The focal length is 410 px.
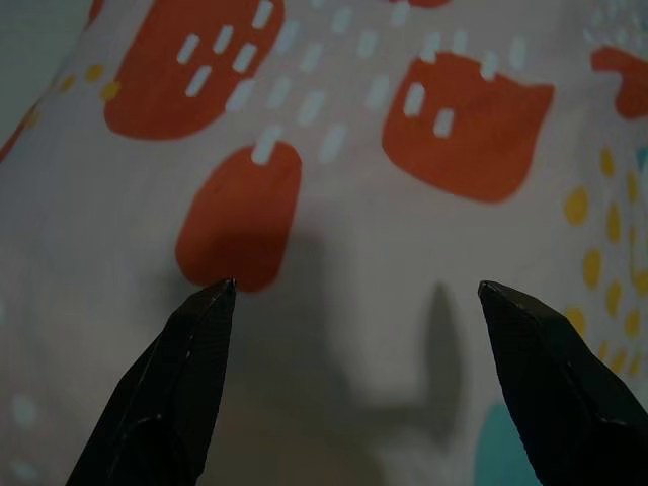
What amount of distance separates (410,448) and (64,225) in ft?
0.49

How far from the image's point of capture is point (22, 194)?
16.7 centimetres

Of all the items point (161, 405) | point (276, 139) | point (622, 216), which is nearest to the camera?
point (161, 405)

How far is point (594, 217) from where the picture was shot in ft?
0.55

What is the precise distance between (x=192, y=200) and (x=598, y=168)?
16.8cm

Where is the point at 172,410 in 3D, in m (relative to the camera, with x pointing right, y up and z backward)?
(-0.025, -0.029, -0.068)

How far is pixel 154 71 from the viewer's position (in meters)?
0.18

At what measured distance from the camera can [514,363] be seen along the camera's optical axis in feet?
0.30

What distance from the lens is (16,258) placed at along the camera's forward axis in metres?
0.15

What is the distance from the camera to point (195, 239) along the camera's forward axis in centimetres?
14.6

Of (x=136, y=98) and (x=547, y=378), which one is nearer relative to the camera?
(x=547, y=378)

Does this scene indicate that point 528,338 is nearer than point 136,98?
Yes

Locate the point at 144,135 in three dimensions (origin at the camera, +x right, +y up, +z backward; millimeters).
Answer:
(-72, 41, -164)

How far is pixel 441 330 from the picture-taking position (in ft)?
0.46

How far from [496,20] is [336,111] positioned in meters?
0.09

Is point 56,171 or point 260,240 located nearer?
point 260,240

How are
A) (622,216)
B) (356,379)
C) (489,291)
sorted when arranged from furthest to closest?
1. (622,216)
2. (356,379)
3. (489,291)

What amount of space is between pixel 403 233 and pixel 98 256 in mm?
111

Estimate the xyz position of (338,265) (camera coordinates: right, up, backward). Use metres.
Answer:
(0.005, -0.010, -0.142)

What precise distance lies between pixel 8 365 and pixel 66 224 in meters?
0.05

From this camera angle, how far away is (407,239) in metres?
0.15

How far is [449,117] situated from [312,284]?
0.08 meters

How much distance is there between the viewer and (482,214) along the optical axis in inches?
5.93
